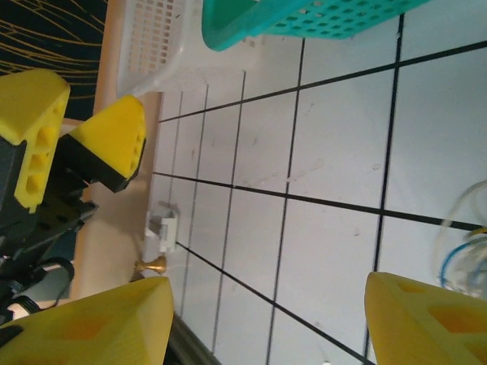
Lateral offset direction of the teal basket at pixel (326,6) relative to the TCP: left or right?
The answer is right.
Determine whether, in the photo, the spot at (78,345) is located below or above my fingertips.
In the photo, the spot at (78,345) is below the fingertips.
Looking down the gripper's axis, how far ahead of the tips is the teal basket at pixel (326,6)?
Roughly 139 millimetres.
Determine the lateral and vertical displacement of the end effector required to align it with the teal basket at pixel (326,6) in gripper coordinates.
You'd move 36 millimetres to the right and 76 millimetres up.
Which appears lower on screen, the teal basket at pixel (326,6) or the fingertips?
The fingertips are lower in the picture.
